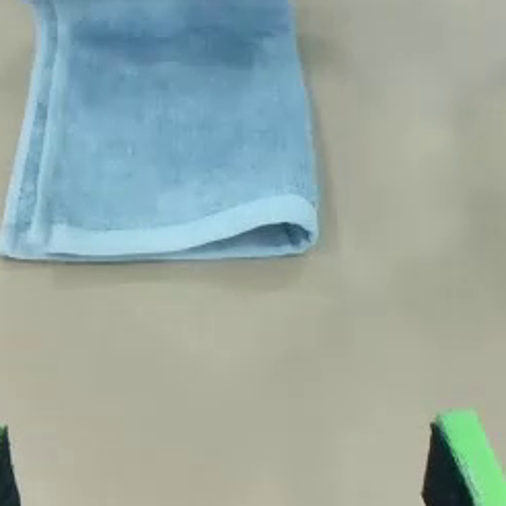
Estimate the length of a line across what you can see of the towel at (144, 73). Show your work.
Real span ≈ 17.5 cm
Edge pixels: (33, 73), (301, 73)
Span in the image = 301 − 33 = 268 px
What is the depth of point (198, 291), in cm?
38.7
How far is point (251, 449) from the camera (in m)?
0.340
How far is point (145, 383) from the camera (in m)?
0.359
